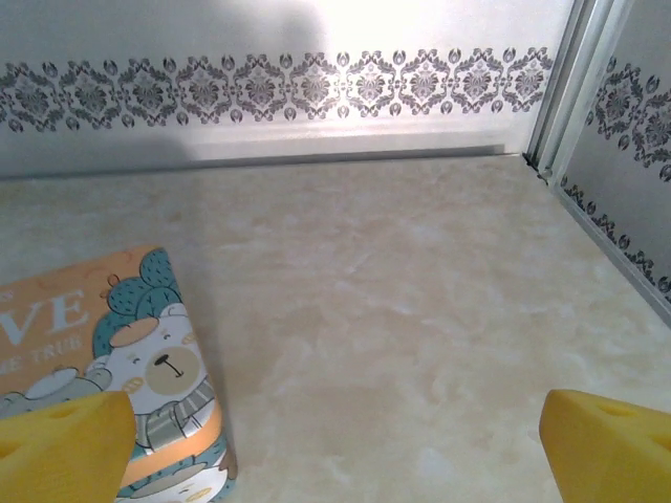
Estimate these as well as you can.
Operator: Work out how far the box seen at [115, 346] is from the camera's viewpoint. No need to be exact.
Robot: 187 millimetres.
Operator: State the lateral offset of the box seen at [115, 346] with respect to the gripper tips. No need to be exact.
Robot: 100 millimetres to the left.
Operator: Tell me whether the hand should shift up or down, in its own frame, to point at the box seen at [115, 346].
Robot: Down.
